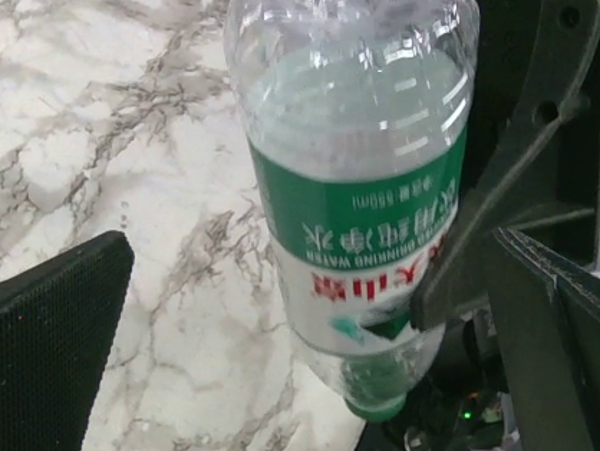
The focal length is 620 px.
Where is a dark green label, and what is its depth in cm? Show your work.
Location: (349, 226)
Edges: (266, 210), (455, 199)
Apparent size = √((455 − 266)² + (210 − 199)²) = 189 px
Actual size ≈ 5.5 cm
Distance = focal length × actual size / apparent size = 620 × 5.5 / 189 = 18.0 cm
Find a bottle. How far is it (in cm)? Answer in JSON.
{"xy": [353, 10], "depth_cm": 14.5}
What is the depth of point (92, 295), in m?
0.126
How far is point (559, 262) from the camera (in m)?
0.118
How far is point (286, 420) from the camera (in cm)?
48.5
